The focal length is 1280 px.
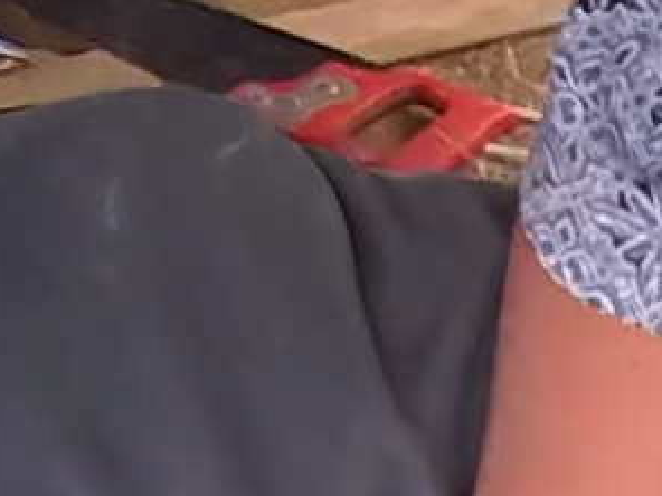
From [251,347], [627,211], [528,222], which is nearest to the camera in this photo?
[627,211]

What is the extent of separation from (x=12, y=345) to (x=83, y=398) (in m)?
0.03

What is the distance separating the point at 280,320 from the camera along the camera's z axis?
0.39m

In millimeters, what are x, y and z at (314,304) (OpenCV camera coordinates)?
(-5, 17, 394)

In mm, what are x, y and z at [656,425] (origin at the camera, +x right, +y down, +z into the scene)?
(80, 44, 321)

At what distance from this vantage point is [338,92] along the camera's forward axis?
74.7cm

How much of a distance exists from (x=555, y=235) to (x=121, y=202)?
6.12 inches

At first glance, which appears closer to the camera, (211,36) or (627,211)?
(627,211)

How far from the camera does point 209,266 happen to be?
0.40 meters

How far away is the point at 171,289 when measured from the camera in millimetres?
398

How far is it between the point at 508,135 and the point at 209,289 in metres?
0.39

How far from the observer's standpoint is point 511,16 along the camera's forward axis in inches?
32.63

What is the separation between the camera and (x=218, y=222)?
410mm

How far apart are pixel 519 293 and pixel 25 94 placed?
47.1 cm

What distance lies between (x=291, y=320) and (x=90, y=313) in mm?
64

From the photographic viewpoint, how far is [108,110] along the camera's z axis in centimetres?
44.7

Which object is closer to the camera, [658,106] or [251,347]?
[658,106]

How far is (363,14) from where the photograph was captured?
0.82 meters

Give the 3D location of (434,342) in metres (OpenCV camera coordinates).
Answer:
(0.031, 0.028, 0.384)

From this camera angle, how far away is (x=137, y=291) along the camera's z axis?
40.0cm

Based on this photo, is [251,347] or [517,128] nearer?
[251,347]

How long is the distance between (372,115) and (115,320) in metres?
0.38

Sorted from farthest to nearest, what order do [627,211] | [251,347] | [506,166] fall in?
[506,166] → [251,347] → [627,211]
